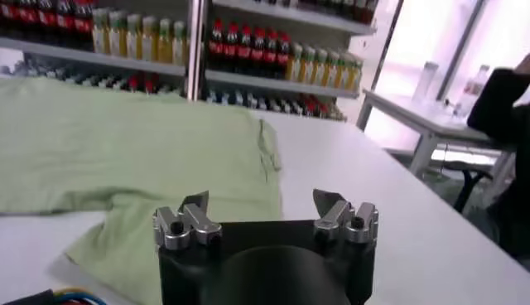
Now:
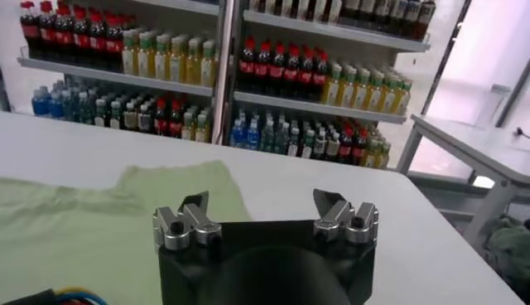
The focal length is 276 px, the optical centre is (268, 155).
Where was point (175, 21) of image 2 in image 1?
out of view
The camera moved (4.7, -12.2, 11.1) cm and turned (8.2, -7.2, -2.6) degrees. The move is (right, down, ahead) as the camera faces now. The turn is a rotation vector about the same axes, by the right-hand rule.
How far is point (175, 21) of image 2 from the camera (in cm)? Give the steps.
Same point in image 1: out of view, so can't triangulate
Depth ~ 147.3 cm
